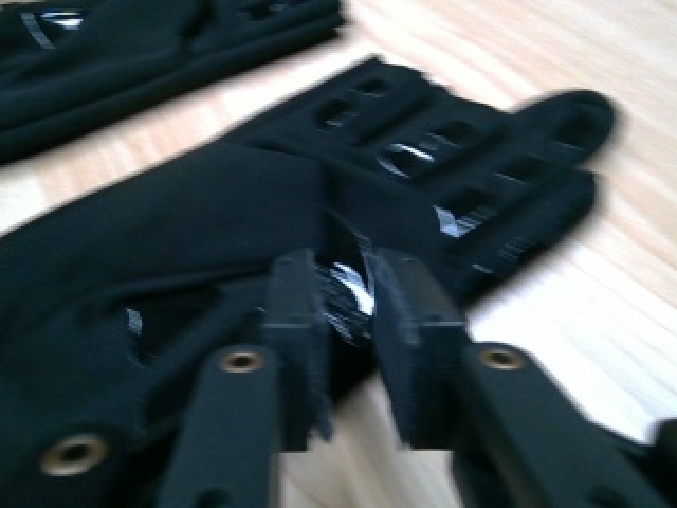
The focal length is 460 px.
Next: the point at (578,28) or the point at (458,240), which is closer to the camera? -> the point at (458,240)
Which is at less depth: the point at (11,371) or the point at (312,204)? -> the point at (11,371)
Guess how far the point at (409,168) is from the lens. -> approximately 14.4 cm
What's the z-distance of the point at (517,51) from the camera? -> approximately 19.0 cm
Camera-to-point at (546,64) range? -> approximately 18.6 cm
